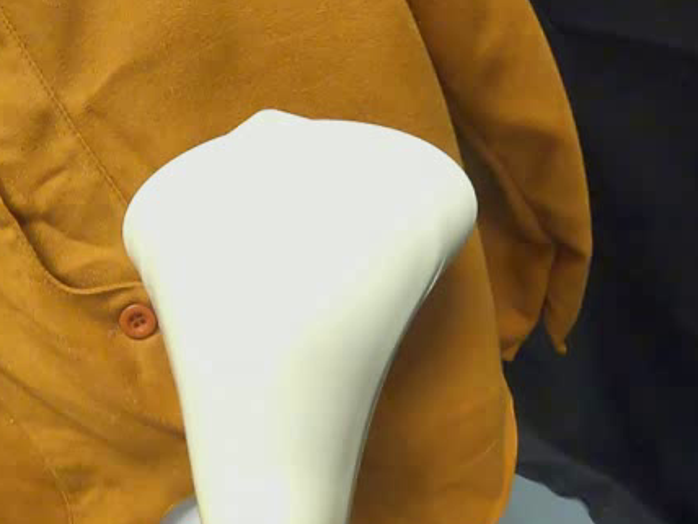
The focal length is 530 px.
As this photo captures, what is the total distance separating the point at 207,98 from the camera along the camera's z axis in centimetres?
16.6

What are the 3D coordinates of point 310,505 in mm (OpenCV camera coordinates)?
(-8, 65, 113)

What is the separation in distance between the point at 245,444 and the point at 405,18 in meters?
0.16

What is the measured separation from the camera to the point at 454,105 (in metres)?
0.21

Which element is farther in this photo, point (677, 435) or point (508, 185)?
point (677, 435)

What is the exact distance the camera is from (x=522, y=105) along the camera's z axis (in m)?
0.21

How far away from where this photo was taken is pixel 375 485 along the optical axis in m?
0.24

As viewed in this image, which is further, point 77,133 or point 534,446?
point 534,446

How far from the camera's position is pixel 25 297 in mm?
180

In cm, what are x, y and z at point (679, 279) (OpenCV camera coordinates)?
(40.3, 1.2, 56.0)

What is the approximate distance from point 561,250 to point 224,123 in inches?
7.50

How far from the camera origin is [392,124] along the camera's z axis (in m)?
0.18

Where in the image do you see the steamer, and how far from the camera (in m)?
[289, 361], 0.124 m

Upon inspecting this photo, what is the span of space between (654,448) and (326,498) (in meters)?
0.82

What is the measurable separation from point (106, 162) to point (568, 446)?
100.2 centimetres

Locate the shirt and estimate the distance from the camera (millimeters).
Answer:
(4, 116), 152 millimeters

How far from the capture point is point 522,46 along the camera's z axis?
193mm

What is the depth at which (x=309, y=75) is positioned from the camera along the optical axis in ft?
0.56
